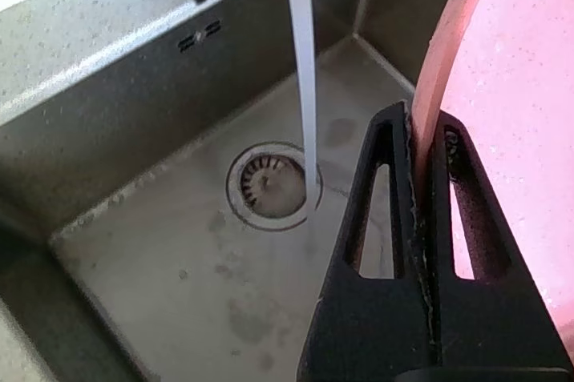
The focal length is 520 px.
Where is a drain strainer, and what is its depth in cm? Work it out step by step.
Position in the image: (267, 169)
Endpoints: (263, 143), (268, 230)
Apparent span = √((268 − 263)² + (230 − 143)²) = 87 px
Real span ≈ 11.3 cm
Distance = focal length × real span ÷ apparent span = 520 × 11.3 ÷ 87 = 67.5 cm
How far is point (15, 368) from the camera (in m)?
0.342
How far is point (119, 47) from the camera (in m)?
0.464
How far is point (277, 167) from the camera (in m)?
0.663
